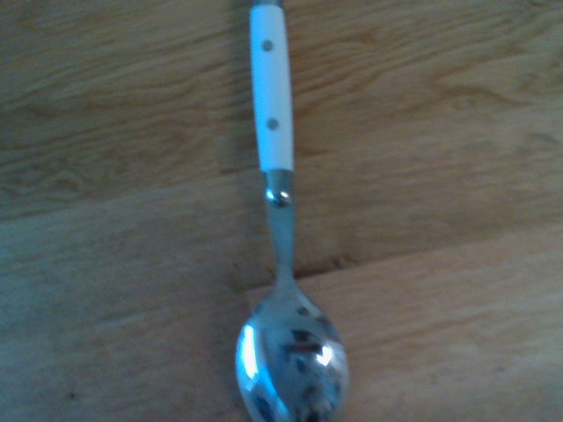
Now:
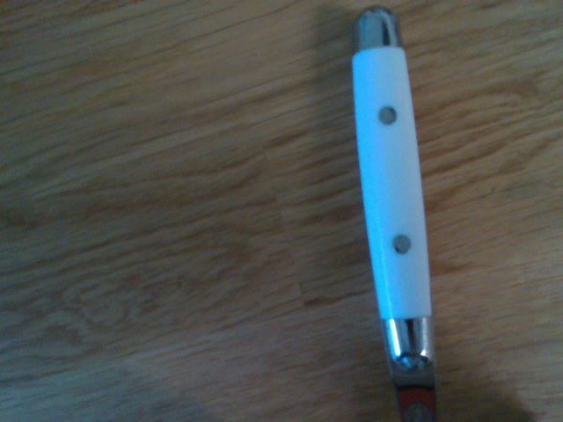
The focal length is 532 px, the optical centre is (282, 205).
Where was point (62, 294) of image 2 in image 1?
[67, 160]
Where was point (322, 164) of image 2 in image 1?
[235, 84]
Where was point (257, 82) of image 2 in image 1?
[196, 30]
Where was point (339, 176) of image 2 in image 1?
[246, 91]
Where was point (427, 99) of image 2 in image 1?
[302, 44]
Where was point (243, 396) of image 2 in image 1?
[177, 227]
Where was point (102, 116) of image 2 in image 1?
[97, 50]
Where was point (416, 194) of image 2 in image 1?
[285, 97]
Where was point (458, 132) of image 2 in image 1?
[323, 65]
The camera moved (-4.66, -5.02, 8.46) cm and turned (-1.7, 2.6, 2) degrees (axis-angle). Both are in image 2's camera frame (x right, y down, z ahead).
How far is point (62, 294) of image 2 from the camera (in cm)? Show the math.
Match in image 1: (67, 160)
Lens distortion: small
Corrected for the turn = (67, 160) rotated by (1.7, -2.6, -2) degrees = (36, 151)
Shift in y = 151 − 294 = -143 px
Pixels from centre = 151 − 205 = -54 px
Depth = (focal length × move down − pixels from centre × move ahead) ÷ shift = (532 × (-5.02) − (-54) × 8.46) ÷ (-143) = (-2670.64 − (-456.84)) ÷ (-143) = -2213.8 ÷ (-143) = 15.5 cm
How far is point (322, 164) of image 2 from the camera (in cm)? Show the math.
Match in image 1: (235, 84)
Lens distortion: small
Corrected for the turn = (235, 84) rotated by (1.7, -2.6, -2) degrees = (206, 69)
Shift in x = 206 − 322 = -116 px
Pixels from centre = 206 − 282 = -76 px
Depth = (focal length × move right − pixels from centre × move ahead) ÷ shift = (532 × (-4.66) − (-76) × 8.46) ÷ (-116) = (-2479.12 − (-642.96)) ÷ (-116) = -1836.16 ÷ (-116) = 15.8 cm
